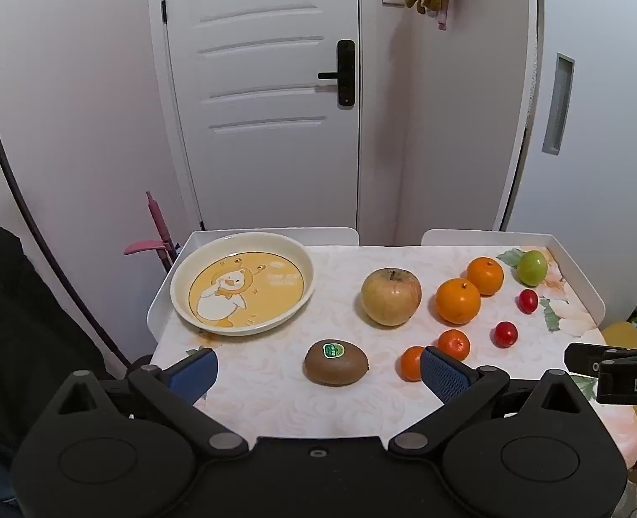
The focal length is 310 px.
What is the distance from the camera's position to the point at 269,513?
0.039 meters

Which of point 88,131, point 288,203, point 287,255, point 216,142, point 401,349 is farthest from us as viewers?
point 288,203

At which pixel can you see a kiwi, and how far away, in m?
(336, 363), 0.297 m

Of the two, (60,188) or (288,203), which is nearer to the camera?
(60,188)

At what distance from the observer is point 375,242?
61.15 inches

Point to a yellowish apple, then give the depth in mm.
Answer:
(391, 297), 340 mm

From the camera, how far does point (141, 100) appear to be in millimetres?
949

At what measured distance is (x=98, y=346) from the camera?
0.746 m

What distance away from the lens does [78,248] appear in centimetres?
69.0

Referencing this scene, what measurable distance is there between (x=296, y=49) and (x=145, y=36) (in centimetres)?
61.6

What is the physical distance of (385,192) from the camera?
1378 millimetres

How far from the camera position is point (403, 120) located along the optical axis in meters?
1.167

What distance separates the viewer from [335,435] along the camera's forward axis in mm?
266

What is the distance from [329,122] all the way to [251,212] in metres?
0.560

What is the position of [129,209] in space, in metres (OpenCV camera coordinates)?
(-0.667, -0.186, 0.961)

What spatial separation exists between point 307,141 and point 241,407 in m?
1.148

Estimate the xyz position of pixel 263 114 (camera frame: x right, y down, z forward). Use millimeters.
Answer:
(-221, -587, 1171)

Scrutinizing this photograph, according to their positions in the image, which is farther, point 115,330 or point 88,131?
point 115,330

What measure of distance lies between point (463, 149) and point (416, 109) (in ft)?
1.432
